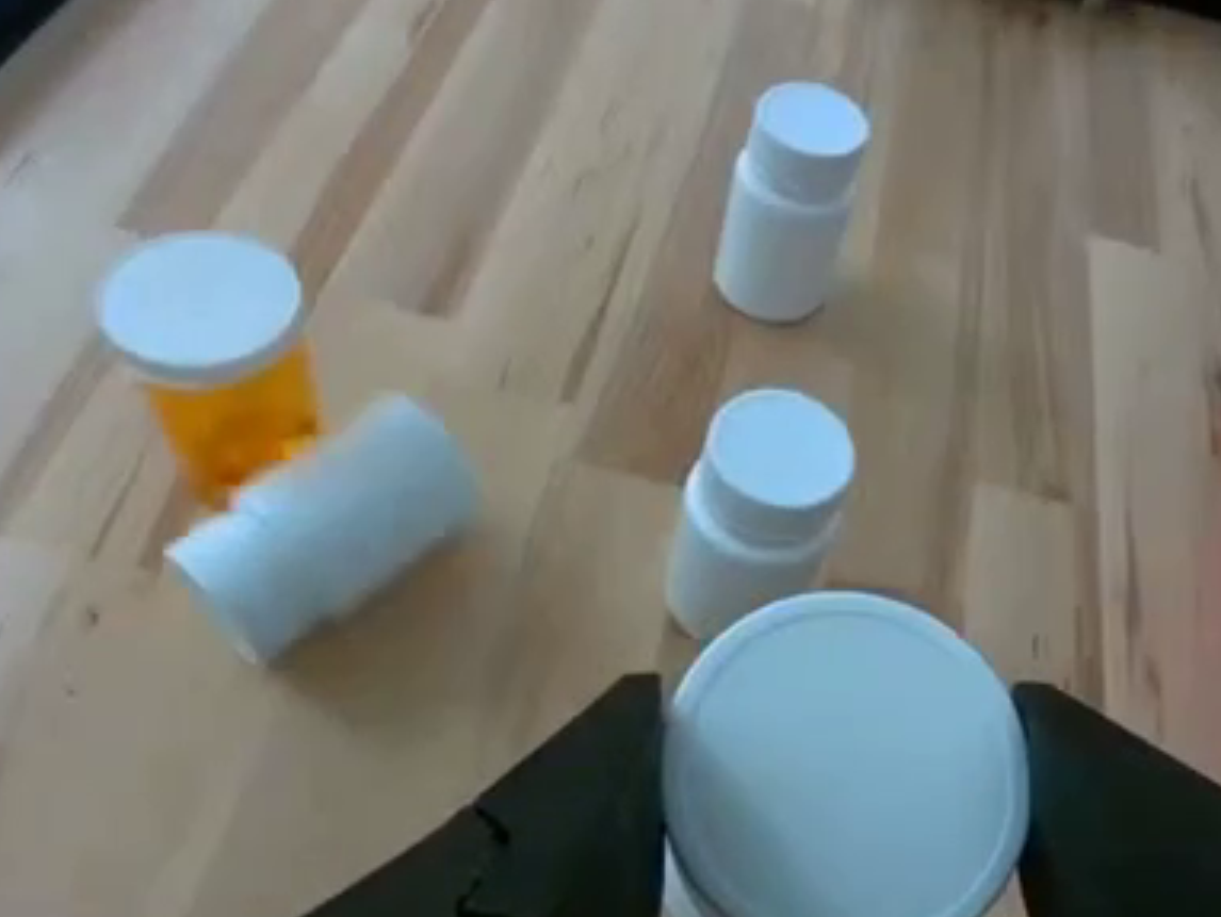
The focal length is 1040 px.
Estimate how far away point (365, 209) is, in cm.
35.8
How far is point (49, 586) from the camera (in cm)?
26.7
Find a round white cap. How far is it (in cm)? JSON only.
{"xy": [848, 762], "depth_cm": 9.6}
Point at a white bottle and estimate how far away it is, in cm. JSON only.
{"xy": [810, 129], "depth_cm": 31.3}
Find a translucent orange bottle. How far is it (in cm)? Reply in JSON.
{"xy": [199, 295], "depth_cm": 24.4}
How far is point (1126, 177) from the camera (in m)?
0.453
